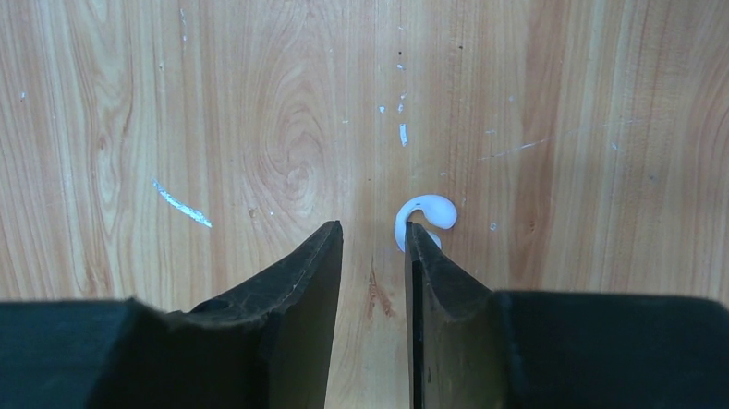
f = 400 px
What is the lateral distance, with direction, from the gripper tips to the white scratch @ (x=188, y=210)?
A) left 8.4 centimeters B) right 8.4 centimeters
A) left 8.4 centimeters
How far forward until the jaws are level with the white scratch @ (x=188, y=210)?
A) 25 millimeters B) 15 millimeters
A) 25 millimeters
